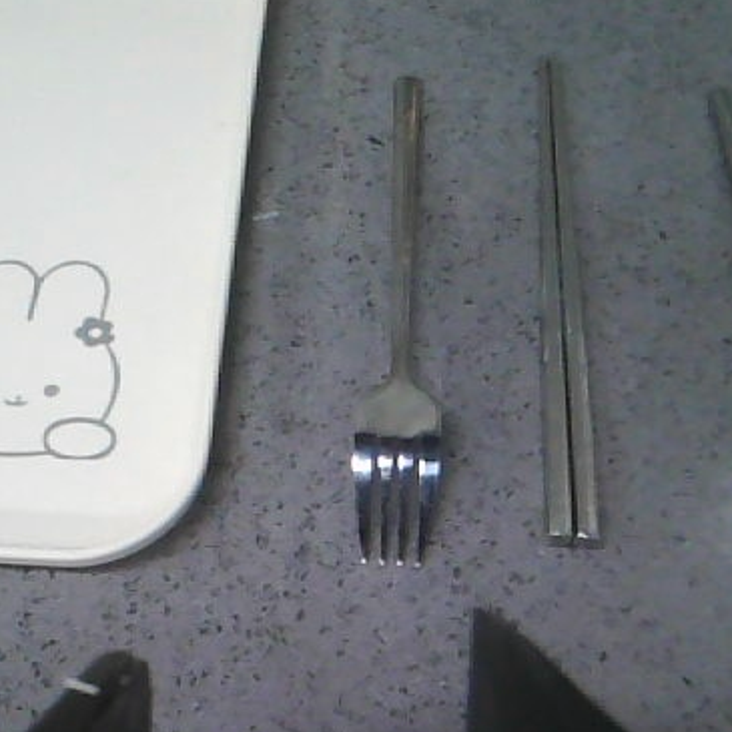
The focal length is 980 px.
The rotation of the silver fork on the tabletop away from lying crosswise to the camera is 88°.
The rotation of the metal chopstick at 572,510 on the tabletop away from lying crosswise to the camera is 86°.
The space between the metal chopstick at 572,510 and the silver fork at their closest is 2.9 cm.
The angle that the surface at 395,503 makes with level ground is 11°.
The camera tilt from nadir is 34°.
